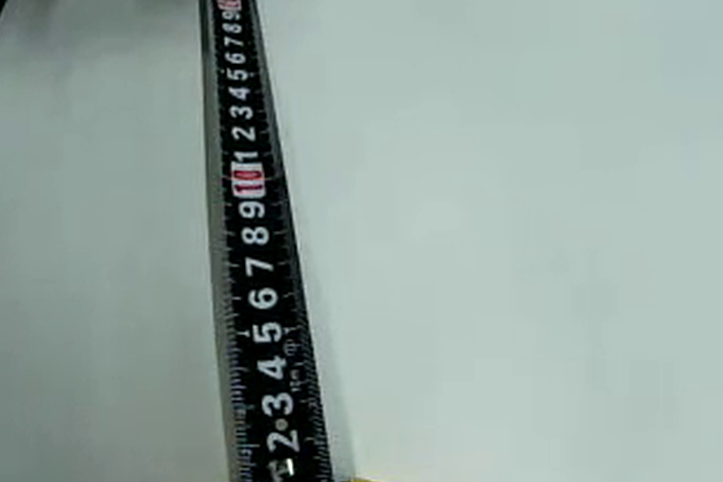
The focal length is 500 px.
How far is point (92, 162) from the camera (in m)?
0.175
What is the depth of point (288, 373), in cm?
12.1
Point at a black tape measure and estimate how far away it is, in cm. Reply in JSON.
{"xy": [284, 478], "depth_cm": 10.8}
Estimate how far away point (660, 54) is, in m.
0.188
